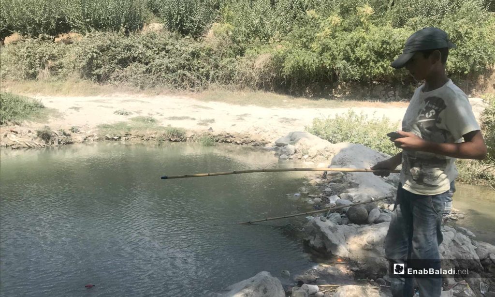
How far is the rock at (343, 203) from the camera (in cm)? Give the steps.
Endpoints: (335, 202), (347, 209)
Real size ~ 20.1 cm
Size in the image = sqrt((347 - 335)**2 + (209 - 202)**2) = 14 px
Focal length ~ 380 px
Depth = focal length * real size / size in the image = 380 * 20.1 / 14 = 545.6 cm
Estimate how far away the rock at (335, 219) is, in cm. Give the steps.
Endpoints: (328, 215), (341, 220)
Real size ~ 18.5 cm
Size in the image = sqrt((341 - 328)**2 + (220 - 215)**2) = 14 px
Depth = focal length * real size / size in the image = 380 * 18.5 / 14 = 502.1 cm
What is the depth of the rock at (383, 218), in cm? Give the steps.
Endpoints: (374, 222), (391, 219)
Real size ~ 21.2 cm
Size in the image = sqrt((391 - 374)**2 + (222 - 219)**2) = 17 px
Depth = focal length * real size / size in the image = 380 * 21.2 / 17 = 473.9 cm
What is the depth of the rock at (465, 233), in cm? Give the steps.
Endpoints: (456, 227), (475, 237)
Real size ~ 27.7 cm
Size in the image = sqrt((475 - 456)**2 + (237 - 227)**2) = 21 px
Depth = focal length * real size / size in the image = 380 * 27.7 / 21 = 501.2 cm
